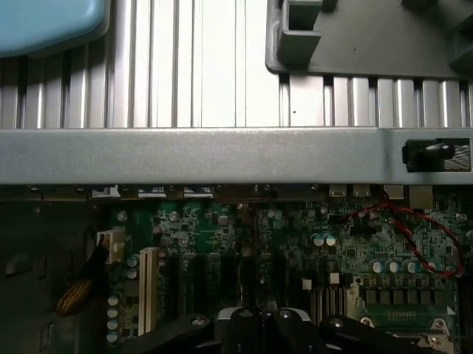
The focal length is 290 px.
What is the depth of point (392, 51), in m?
0.25
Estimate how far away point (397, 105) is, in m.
0.26
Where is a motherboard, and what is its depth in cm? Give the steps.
Pixel: (334, 256)
Opposite edges: (108, 268), (460, 275)
Span in pixels = sqrt((460 - 108)^2 + (275 - 268)^2) = 352 px
Physical span: about 27.5 cm
Depth = focal length * physical span / span in pixels = 290 * 27.5 / 352 = 22.7 cm
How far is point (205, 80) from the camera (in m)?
0.26
